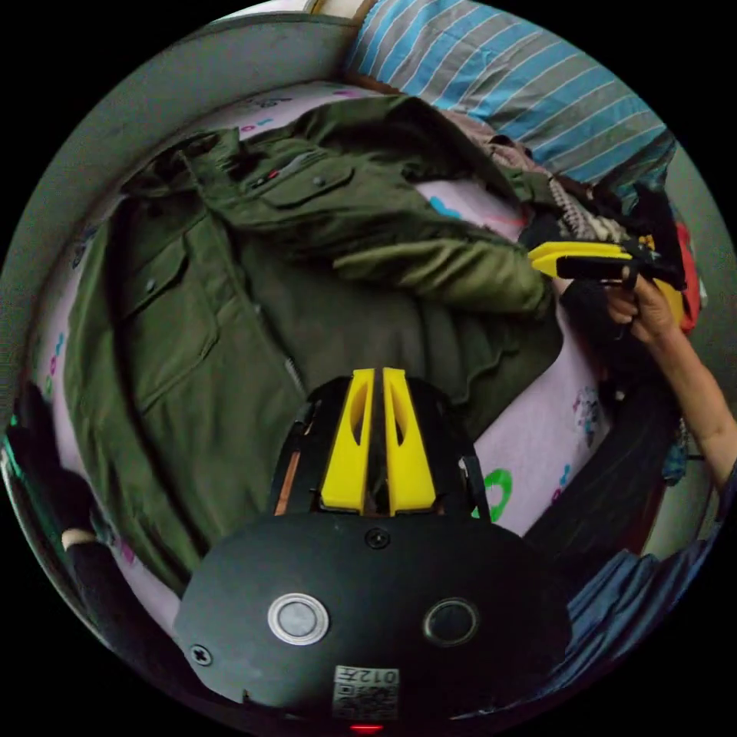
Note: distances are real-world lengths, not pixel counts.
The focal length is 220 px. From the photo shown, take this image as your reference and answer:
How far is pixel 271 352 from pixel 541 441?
42.9 cm

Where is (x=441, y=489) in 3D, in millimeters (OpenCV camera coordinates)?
(23, 38, 64)

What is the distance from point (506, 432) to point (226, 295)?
40.8cm

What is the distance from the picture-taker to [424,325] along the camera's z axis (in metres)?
0.236

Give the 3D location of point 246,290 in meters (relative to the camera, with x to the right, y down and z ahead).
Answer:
(-0.138, -0.092, 0.200)

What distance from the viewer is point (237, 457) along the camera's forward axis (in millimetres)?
180

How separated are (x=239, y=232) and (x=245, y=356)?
15.8 cm

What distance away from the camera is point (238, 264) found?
0.199 metres

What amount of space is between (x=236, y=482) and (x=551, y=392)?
1.606ft

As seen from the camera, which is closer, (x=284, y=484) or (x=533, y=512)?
(x=284, y=484)

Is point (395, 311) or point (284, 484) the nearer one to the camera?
point (284, 484)

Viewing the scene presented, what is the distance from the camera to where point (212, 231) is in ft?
0.605

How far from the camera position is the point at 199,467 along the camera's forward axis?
16.9cm

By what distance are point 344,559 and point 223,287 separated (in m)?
0.265

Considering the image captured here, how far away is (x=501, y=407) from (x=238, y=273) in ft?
1.149

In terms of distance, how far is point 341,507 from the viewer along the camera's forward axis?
0.061 m

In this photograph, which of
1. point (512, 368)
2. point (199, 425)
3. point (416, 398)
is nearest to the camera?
point (416, 398)

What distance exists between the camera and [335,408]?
0.093m

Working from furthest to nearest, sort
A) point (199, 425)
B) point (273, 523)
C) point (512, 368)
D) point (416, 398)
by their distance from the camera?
point (512, 368) → point (199, 425) → point (416, 398) → point (273, 523)

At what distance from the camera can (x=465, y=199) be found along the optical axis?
32.4 centimetres

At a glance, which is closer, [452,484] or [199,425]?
[452,484]

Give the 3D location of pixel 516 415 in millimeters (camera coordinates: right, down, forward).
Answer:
(219, 61, 285)

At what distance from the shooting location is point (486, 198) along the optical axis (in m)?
0.340
